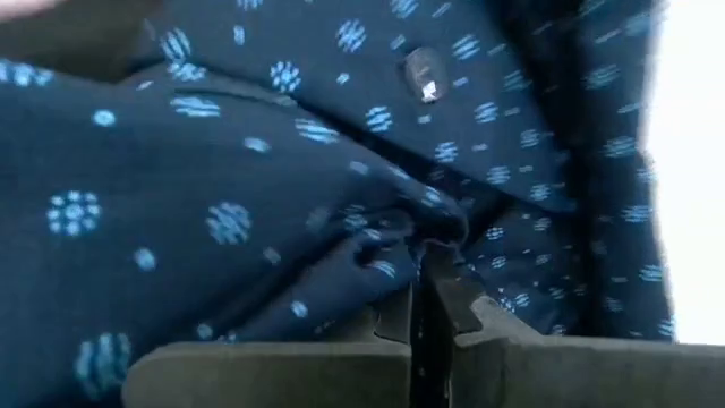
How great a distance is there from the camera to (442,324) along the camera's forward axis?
0.071m

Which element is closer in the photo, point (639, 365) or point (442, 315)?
point (639, 365)

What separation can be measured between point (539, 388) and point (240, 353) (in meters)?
0.031

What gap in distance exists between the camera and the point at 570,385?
0.114 ft

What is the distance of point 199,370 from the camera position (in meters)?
0.034

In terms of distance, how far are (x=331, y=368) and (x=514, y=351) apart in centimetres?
2.2

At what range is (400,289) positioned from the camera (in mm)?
79

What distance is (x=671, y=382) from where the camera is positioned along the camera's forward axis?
0.034m

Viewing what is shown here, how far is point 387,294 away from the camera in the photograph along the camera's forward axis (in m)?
0.076

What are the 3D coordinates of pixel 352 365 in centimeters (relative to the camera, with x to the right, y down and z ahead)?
(-0.1, 1.5, 3.5)

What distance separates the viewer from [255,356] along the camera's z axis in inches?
1.37

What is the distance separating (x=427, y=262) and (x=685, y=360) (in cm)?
6.1

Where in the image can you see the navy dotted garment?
(283, 169)

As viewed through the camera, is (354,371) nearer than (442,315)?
Yes

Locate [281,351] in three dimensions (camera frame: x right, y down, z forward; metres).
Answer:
(-0.008, 0.014, 0.035)

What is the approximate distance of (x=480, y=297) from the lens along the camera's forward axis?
0.074 m
